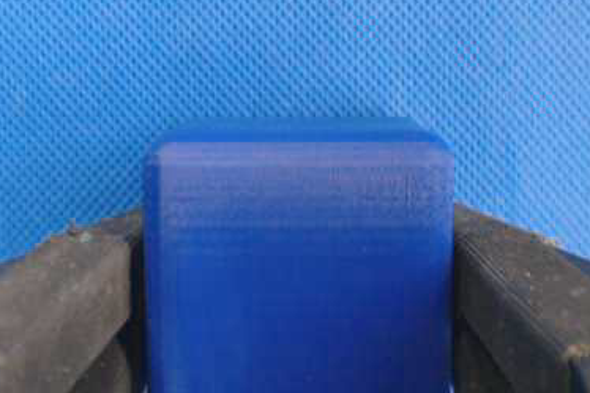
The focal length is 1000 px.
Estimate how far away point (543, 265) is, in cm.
12.2
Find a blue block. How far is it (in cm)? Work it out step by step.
Position in the image: (300, 235)
Opposite edges: (145, 273), (450, 273)
Size in pixels = 450 − 145 = 305 px
True size ≈ 4.0 cm
Depth = focal length × true size ÷ size in pixels = 1000 × 4.0 ÷ 305 = 13.1 cm
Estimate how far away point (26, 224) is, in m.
0.176
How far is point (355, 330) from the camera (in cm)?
13.4
